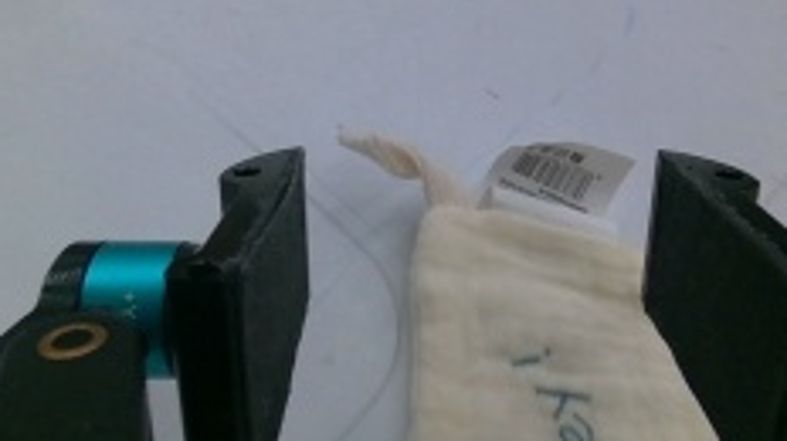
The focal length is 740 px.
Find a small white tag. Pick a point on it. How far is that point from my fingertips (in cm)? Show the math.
Where the fingertips would meet: at (470, 221), depth: about 11.4 cm
Small white tag: at (568, 174), depth: about 18.2 cm
Forward = object depth - fingertip depth = 18.2 - 11.4 = 6.8 cm
Right of the fingertips: about 3.0 cm
Down from the fingertips: about -0.7 cm
Distance = sqrt(forward^2 + right^2 + down^2) = sqrt(6.8^2 + 3.0^2 + (-0.7)^2) = 7.5 cm
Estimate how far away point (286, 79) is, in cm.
19.9
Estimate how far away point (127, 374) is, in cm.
6.3
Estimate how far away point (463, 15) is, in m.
0.22
